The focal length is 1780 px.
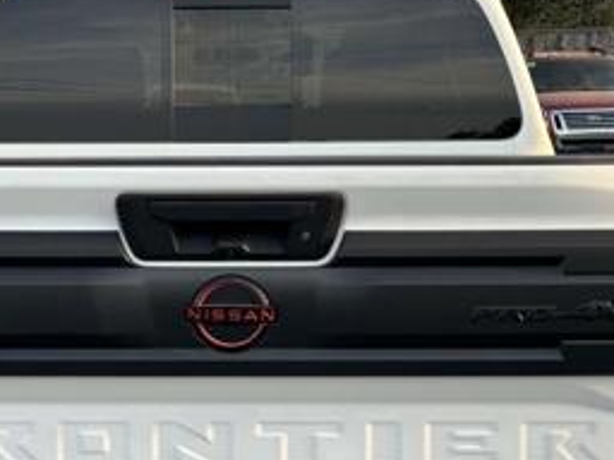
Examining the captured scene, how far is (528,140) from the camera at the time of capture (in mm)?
5089

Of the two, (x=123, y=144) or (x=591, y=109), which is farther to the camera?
(x=591, y=109)

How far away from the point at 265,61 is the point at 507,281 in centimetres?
157

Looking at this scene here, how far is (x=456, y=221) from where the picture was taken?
146 inches

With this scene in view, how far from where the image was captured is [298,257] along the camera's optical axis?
147 inches

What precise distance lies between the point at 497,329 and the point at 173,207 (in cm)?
72

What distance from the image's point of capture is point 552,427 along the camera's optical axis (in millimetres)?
3763

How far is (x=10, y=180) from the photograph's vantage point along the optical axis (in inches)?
146

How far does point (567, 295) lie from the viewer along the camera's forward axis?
371 centimetres

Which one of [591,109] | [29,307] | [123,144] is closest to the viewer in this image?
[29,307]

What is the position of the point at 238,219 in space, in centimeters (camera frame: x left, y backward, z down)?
(14, -375, -2)

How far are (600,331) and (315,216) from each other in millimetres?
639

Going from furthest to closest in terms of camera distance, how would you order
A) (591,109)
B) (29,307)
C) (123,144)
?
(591,109)
(123,144)
(29,307)

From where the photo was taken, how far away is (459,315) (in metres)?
3.70

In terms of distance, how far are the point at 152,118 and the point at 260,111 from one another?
31cm

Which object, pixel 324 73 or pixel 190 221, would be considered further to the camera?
pixel 324 73

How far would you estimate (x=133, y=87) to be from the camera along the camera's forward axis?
5.04m

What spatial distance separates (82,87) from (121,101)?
120mm

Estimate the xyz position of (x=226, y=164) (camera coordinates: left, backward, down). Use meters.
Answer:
(0.17, -3.79, -0.14)

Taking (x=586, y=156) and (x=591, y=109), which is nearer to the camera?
(x=586, y=156)

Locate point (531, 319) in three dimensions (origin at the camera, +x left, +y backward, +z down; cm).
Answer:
(-46, -371, 19)

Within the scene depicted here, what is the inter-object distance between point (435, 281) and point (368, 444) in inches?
14.8

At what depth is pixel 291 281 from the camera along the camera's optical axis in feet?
12.2
